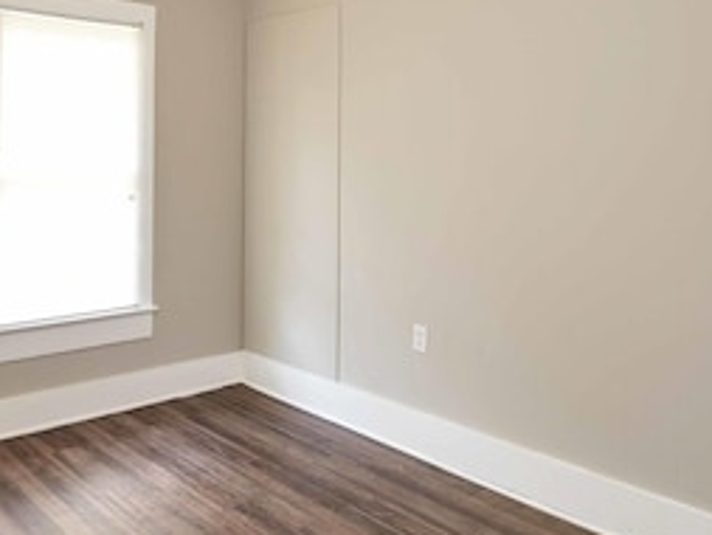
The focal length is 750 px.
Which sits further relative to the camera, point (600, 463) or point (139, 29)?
point (139, 29)

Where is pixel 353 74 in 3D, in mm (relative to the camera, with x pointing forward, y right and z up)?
(4023, -34, 1067)

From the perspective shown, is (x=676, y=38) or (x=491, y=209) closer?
(x=676, y=38)

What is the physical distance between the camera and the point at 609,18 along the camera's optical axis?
3.06m

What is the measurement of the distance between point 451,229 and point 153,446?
1835 millimetres

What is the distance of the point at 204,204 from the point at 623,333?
250 cm

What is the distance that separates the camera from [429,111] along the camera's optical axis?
3709 millimetres

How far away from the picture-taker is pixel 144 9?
13.3ft

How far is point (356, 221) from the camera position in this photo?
13.6 ft

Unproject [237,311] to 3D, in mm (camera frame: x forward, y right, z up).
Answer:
(4879, -797, -259)

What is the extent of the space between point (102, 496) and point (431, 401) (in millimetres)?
1617

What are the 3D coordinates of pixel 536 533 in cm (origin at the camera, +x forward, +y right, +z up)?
(328, 67, -101)

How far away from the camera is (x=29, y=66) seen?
11.9ft

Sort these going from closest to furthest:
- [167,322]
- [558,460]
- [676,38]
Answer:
[676,38] → [558,460] → [167,322]

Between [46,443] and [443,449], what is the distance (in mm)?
1966

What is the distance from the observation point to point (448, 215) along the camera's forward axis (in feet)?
12.2

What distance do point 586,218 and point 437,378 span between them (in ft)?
3.64

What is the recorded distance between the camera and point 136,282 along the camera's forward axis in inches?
170

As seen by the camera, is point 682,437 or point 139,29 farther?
point 139,29

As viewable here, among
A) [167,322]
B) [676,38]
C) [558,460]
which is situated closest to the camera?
[676,38]

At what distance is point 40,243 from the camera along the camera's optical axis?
3846mm

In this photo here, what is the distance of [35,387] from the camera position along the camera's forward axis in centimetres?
389

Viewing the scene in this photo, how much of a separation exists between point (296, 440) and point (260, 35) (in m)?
2.40
